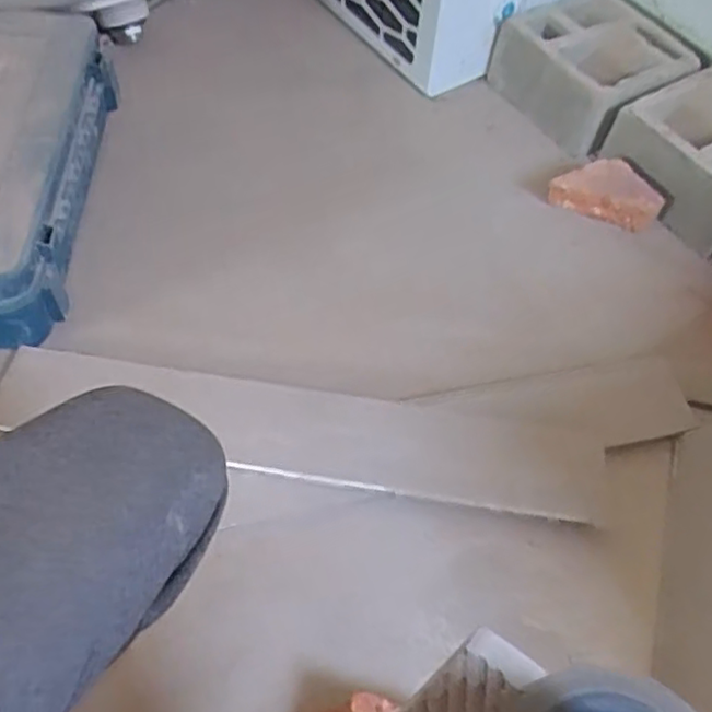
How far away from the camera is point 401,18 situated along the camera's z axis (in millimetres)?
1067

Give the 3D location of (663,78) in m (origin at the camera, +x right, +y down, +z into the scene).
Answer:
(0.406, -0.367, 0.988)

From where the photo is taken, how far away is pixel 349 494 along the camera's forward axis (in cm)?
69.6

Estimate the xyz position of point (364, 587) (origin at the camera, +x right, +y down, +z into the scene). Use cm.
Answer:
(0.8, 20.2, 64.4)

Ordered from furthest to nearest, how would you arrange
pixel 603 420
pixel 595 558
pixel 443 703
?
pixel 603 420 → pixel 595 558 → pixel 443 703

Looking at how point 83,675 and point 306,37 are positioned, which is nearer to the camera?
point 83,675

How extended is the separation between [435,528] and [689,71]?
2.378 feet

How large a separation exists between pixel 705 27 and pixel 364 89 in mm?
559

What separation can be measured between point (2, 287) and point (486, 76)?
0.759 meters

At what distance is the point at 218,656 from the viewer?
606mm

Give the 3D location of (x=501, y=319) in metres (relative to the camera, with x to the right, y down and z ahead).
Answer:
(0.162, -0.040, 0.830)

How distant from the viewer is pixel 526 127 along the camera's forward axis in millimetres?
1022

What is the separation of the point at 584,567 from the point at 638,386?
0.225 m

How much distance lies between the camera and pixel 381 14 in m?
1.124

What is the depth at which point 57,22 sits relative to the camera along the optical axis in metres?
0.880

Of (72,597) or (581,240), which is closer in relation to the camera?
(72,597)

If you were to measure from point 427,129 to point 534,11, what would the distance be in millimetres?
249

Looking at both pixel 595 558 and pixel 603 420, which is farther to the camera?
pixel 603 420

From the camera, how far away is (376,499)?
69.6 centimetres

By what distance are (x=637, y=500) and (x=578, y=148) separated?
530mm

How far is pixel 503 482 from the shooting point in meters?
0.708

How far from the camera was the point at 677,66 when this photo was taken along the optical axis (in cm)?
100.2

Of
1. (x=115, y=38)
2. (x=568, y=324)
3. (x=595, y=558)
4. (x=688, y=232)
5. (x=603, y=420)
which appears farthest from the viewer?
(x=115, y=38)
